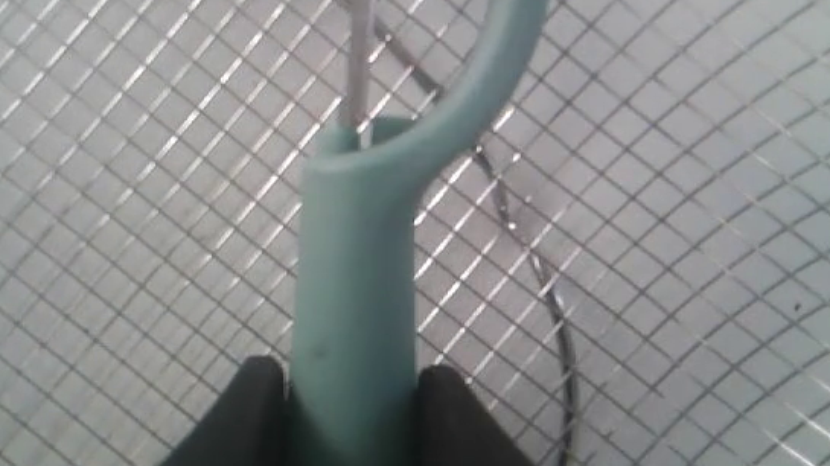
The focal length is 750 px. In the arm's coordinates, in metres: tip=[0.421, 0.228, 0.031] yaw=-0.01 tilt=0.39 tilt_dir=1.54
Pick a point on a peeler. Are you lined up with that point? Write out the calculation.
Peeler: pixel (354, 271)
Where the gripper would land: (347, 419)
Error right in the picture ≈ 0.000 m
Error up in the picture ≈ 0.024 m
Picture right, in the arm's axes = (cos(yaw), sin(yaw)) = (cos(-0.01), sin(-0.01)) = (1.000, -0.010)
Picture up, in the arm's axes = (-sin(yaw), cos(yaw)) = (0.010, 1.000)
Move = error right × picture right + error up × picture up = 0.000 × (1.000, -0.010) + 0.024 × (0.010, 1.000) = (0.000, 0.024) m
Target = tip + move = (0.421, 0.228) + (0.000, 0.024) = (0.421, 0.252) m
Distance to move = √(0.000² + 0.024²) = 0.024 m
Lined up (within 0.02 m)? 0.024 ≥ 0.02, so no
